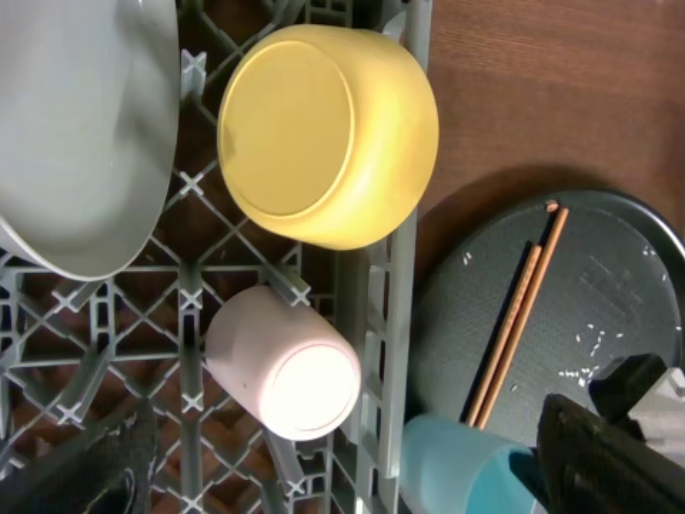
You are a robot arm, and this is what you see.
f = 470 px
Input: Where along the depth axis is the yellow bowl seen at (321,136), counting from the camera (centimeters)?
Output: approx. 20.6 cm
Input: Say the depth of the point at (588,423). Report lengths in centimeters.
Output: approx. 7.7 cm
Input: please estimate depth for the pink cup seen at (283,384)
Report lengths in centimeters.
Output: approx. 22.4 cm
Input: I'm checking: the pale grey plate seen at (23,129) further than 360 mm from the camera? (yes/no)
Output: no
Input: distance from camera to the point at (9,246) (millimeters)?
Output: approx. 136 mm
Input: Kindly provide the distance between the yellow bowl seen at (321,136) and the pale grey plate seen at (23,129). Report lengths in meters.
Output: approx. 0.111 m
